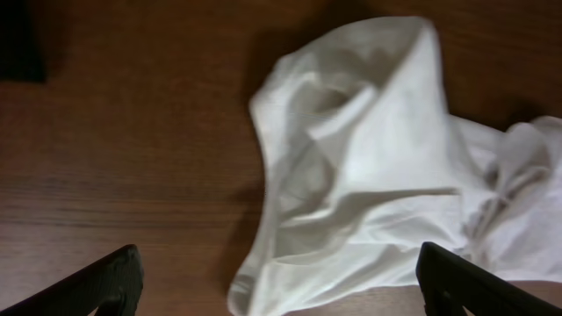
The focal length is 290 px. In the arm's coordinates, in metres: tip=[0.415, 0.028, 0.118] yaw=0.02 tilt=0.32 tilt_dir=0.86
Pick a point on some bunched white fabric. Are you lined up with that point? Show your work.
Bunched white fabric: at (369, 158)
Where the gripper would land: (245, 166)
Error right in the picture ≈ 0.085 m
Error up in the picture ≈ 0.010 m
Picture right, in the arm's axes = (cos(yaw), sin(yaw)) = (cos(0.02), sin(0.02)) = (1.000, 0.020)
Picture up, in the arm's axes = (-sin(yaw), cos(yaw)) = (-0.020, 1.000)
Move = error right × picture right + error up × picture up = 0.085 × (1.000, 0.020) + 0.010 × (-0.020, 1.000) = (0.085, 0.012) m
Goal = tip + move = (0.415, 0.028) + (0.085, 0.012) = (0.500, 0.040) m
Length of the move = √(0.085² + 0.012²) = 0.086 m
Lined up (within 0.02 m)? 0.086 ≥ 0.02, so no
